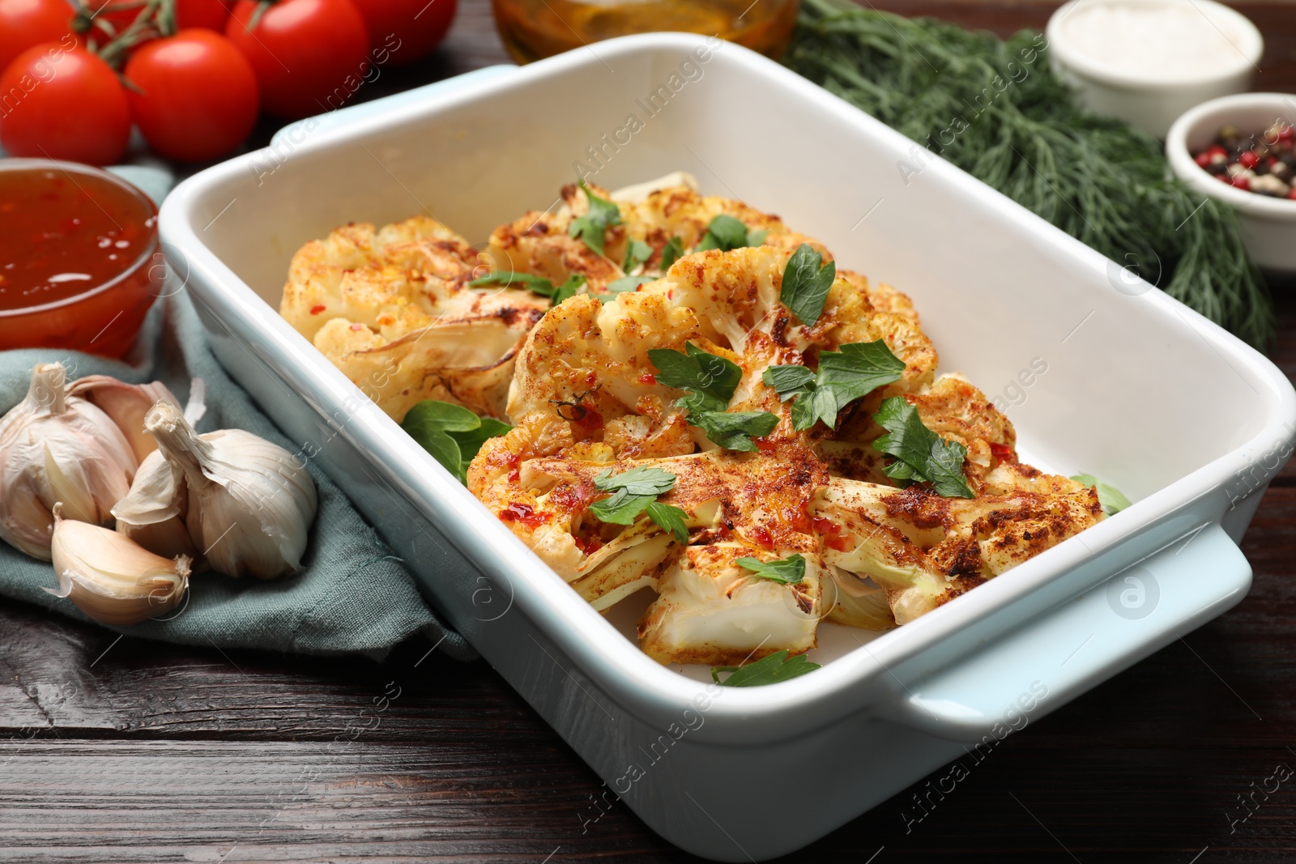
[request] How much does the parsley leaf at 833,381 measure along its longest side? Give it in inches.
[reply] About 1.4 inches.
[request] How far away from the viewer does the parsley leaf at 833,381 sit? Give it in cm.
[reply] It's roughly 52.2 centimeters from the lens.
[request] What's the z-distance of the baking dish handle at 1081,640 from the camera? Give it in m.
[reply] Looks like 0.450 meters.
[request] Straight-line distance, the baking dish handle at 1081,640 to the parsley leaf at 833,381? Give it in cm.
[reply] It comes to 11.0 centimeters.
